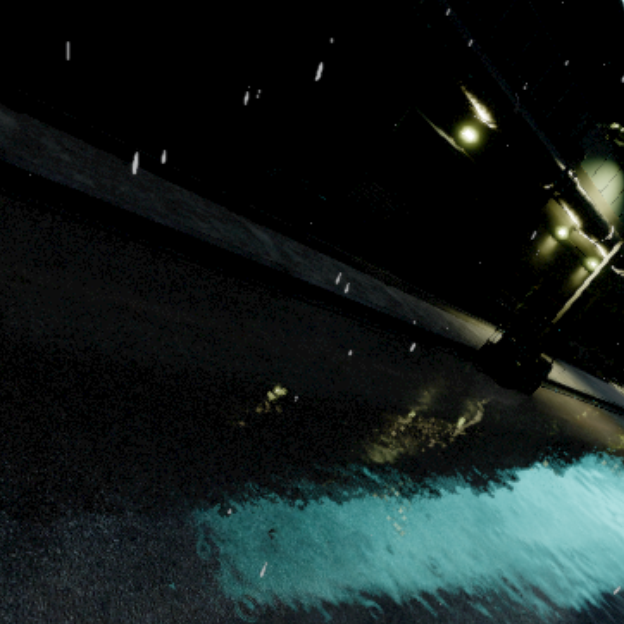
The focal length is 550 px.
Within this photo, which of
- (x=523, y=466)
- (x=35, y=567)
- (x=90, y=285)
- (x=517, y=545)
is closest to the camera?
(x=35, y=567)

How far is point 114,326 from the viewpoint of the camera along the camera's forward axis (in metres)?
6.09

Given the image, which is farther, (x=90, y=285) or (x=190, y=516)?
(x=90, y=285)

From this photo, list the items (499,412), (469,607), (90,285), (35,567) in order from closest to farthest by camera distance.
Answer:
(35,567) < (469,607) < (90,285) < (499,412)

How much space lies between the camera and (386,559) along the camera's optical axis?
5438 mm

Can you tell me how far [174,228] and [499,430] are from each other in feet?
25.2

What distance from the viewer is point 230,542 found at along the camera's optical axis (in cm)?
447

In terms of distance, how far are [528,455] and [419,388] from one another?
2958 mm

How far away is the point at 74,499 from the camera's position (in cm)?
401

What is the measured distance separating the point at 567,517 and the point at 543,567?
8.68 ft

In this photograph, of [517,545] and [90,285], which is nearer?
[90,285]

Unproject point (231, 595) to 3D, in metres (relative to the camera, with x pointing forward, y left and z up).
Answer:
(4.06, 0.53, -1.98)

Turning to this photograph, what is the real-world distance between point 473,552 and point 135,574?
428 cm

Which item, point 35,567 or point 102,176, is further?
point 102,176

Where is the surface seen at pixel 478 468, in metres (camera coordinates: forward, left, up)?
(8.92, -2.78, -2.57)

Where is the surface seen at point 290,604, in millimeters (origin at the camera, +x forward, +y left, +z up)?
(4292, 129, -2189)

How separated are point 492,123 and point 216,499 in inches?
523

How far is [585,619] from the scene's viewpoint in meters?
6.76

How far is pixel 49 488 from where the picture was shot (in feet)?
13.0

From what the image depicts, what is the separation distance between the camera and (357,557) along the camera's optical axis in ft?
17.1

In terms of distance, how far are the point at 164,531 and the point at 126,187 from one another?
6.41 meters

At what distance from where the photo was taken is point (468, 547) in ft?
21.5

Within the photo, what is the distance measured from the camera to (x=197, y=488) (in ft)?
15.6
